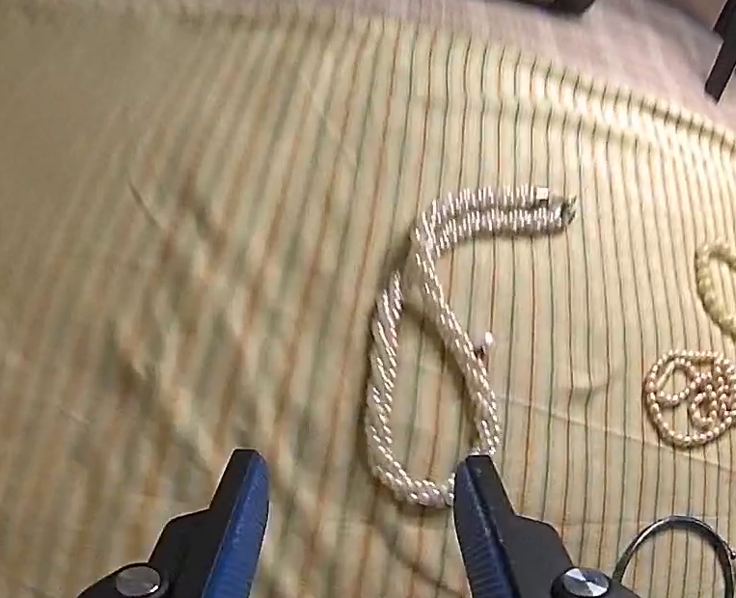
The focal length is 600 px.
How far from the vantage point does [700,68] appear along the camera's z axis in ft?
1.26

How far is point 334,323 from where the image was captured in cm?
21.5

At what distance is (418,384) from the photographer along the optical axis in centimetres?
21.4

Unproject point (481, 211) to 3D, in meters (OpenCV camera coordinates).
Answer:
(0.050, -0.038, 0.255)

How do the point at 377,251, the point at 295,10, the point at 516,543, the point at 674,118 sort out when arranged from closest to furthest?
the point at 516,543
the point at 377,251
the point at 295,10
the point at 674,118

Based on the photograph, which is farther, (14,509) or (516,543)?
(14,509)

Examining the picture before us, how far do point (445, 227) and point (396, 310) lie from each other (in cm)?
4.6

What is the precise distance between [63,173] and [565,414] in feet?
0.72

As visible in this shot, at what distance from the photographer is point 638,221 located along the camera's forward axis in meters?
0.28

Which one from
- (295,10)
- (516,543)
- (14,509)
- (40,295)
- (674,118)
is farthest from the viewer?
(674,118)

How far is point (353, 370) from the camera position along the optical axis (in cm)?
20.9

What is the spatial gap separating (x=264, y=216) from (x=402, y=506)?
11.9cm

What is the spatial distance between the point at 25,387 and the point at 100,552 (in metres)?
0.06

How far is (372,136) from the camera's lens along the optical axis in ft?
0.84

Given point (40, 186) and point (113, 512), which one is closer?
point (113, 512)

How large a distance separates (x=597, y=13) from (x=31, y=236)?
0.38 metres

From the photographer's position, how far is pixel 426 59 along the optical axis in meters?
0.29

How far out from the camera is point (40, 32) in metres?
0.23

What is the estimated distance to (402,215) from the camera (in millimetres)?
243

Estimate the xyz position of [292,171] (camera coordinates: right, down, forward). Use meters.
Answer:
(-0.031, -0.052, 0.239)

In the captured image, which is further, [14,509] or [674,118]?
[674,118]

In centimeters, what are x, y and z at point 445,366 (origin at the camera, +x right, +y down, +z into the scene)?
(2.9, 2.5, 22.0)
